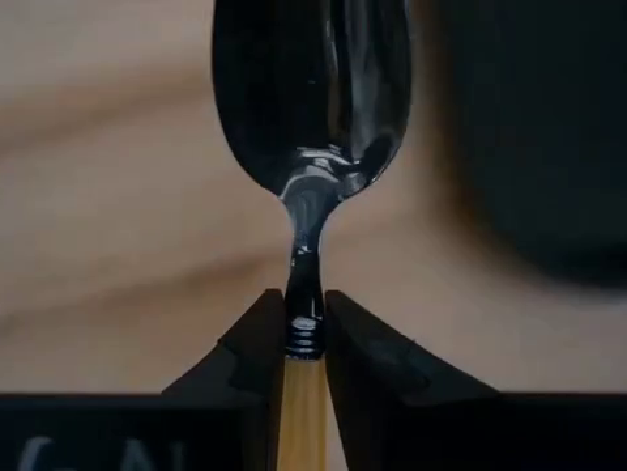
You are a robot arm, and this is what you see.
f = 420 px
fingertips to the spoon under 100 millimeters?
Yes.
